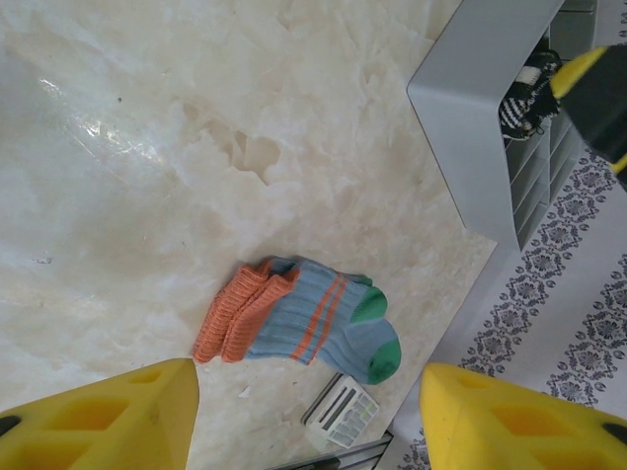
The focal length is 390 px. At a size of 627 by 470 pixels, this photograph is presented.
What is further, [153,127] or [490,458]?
[153,127]

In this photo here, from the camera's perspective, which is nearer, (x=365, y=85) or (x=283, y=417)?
(x=365, y=85)

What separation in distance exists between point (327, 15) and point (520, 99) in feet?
0.50

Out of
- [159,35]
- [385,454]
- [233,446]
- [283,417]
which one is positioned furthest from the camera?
[385,454]

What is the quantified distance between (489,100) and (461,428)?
0.26 meters

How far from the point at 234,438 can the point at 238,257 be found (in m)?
0.20

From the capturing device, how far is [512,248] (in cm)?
50.0

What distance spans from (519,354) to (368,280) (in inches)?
18.07

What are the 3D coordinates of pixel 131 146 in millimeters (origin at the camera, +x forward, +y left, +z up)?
(189, 89, 43)

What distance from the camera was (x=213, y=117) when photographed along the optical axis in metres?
0.21

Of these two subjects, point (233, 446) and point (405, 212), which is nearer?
point (233, 446)

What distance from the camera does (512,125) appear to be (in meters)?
0.30

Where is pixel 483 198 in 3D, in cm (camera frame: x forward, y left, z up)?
(42.7, -18.6, 3.9)

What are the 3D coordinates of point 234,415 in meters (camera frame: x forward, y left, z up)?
(0.345, 0.071, -0.162)

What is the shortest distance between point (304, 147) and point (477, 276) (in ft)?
1.84

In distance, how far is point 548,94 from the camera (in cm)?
27.5

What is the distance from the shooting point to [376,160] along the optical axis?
0.34m

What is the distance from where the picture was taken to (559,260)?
711 mm

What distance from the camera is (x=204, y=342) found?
0.27 metres

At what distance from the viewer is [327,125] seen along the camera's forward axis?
0.28m

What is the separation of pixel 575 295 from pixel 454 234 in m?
0.32

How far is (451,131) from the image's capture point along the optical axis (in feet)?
1.13

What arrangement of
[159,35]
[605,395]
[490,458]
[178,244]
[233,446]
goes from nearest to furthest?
[490,458] → [159,35] → [178,244] → [233,446] → [605,395]
